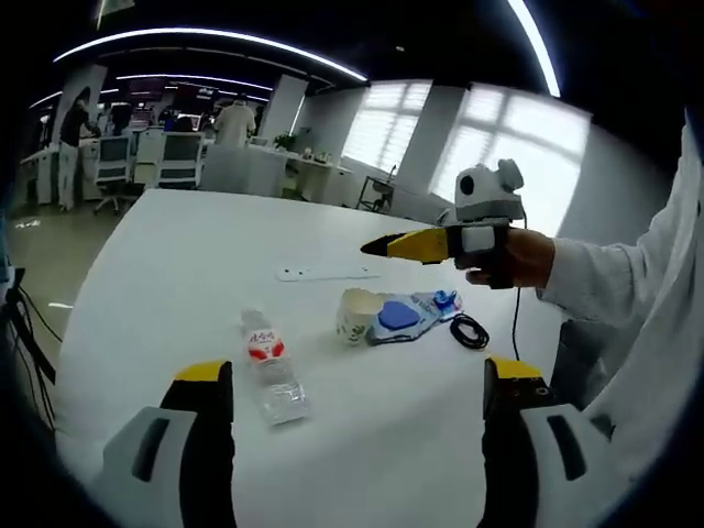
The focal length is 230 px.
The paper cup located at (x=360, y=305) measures 0.059m across.
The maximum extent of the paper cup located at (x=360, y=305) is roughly 0.097m.
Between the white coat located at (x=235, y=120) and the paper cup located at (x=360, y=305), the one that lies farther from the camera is the white coat.
